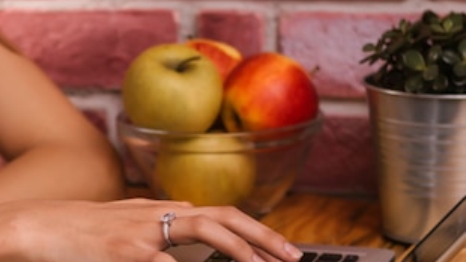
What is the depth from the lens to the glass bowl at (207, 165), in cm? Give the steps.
Edges: (116, 128), (320, 128)
Actual size parallel to the image plane ≈ 16.7 cm
Size in pixels = 320 - 116 = 204 px
Focal length ≈ 2450 px
Distance = focal length × actual size / size in pixels = 2450 × 16.7 / 204 = 200.6 cm
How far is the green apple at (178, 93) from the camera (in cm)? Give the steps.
Edges: (122, 87), (222, 87)
Actual size parallel to the image plane ≈ 8.2 cm
Size in pixels = 222 - 122 = 100 px
Distance = focal length × actual size / size in pixels = 2450 × 8.2 / 100 = 200.9 cm
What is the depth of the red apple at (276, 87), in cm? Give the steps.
Edges: (223, 92), (317, 92)
Actual size parallel to the image plane ≈ 7.8 cm
Size in pixels = 317 - 223 = 94 px
Distance = focal length × actual size / size in pixels = 2450 × 7.8 / 94 = 203.3 cm
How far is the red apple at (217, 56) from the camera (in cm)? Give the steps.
Edges: (187, 40), (226, 79)
Actual size parallel to the image plane ≈ 4.7 cm
Size in pixels = √((226 - 187)² + (79 - 40)²) = 55 px
Distance = focal length × actual size / size in pixels = 2450 × 4.7 / 55 = 209.4 cm
